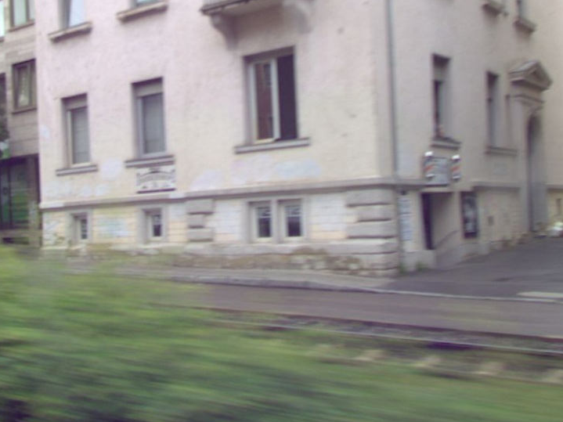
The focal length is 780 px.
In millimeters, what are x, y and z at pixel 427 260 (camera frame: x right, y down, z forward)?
(3493, 1167, 19634)

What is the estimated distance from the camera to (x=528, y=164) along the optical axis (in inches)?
1047

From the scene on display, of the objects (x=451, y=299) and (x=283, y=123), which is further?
(x=283, y=123)

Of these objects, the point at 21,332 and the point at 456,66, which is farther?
the point at 456,66

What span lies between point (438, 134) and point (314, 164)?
15.2ft

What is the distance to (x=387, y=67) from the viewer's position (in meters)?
18.9

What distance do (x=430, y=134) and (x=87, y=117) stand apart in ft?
35.0

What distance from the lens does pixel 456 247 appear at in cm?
2201

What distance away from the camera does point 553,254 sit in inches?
932

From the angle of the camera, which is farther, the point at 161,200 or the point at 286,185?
the point at 161,200

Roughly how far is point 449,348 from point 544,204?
67.7 ft

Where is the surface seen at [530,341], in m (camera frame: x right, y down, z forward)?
(2.75, 1.43, 9.27)

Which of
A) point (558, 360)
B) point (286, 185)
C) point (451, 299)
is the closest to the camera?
point (558, 360)

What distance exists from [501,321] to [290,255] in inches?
303

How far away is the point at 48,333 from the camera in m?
10.2

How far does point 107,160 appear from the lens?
23.1 m

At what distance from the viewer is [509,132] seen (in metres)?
26.1

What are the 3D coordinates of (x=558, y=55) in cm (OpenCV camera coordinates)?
(1033, -570, 3128)

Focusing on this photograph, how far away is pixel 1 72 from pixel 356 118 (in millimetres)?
18629

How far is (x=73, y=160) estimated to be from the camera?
80.1ft

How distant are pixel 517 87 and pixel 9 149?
18.5m

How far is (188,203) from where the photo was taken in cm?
2118

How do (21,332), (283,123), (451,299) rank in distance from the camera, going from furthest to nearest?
(283,123), (451,299), (21,332)
